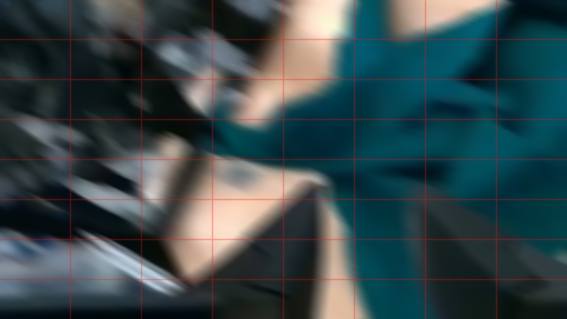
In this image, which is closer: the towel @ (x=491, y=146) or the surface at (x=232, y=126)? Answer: The towel @ (x=491, y=146).
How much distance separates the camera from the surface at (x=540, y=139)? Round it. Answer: 0.27 metres.
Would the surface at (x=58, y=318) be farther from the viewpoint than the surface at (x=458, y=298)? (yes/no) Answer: No.
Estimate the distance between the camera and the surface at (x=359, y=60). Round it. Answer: 0.42 metres.
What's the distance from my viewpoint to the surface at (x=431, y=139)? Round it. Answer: 0.34 metres.
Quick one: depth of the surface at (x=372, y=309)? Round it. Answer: 0.35 metres.
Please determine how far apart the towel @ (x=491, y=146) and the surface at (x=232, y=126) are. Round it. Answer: 0.22 metres.
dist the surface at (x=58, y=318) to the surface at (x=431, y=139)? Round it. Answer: 0.33 metres.
